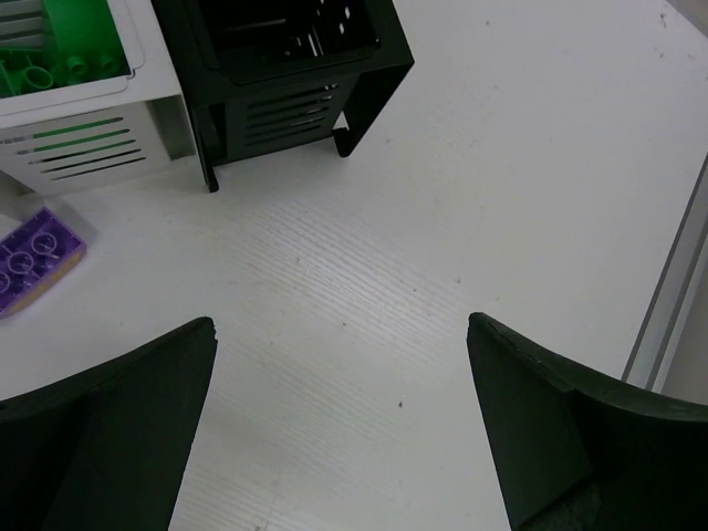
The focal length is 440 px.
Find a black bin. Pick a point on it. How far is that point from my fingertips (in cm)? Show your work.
Where the fingertips would meet: at (340, 325), depth ≈ 14.9 cm
Black bin: at (271, 71), depth ≈ 19.0 cm
Forward = object depth - fingertip depth = 19.0 - 14.9 = 4.1 cm
Right of the fingertips ≈ -3.2 cm
Down from the fingertips ≈ -10.5 cm
Straight-line distance = sqrt(forward^2 + right^2 + down^2) = sqrt(4.1^2 + (-3.2)^2 + (-10.5)^2) = 11.7 cm
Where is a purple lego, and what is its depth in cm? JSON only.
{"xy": [40, 251], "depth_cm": 25.7}
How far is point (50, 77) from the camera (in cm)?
24.0
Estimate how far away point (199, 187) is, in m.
0.302
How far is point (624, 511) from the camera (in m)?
0.066
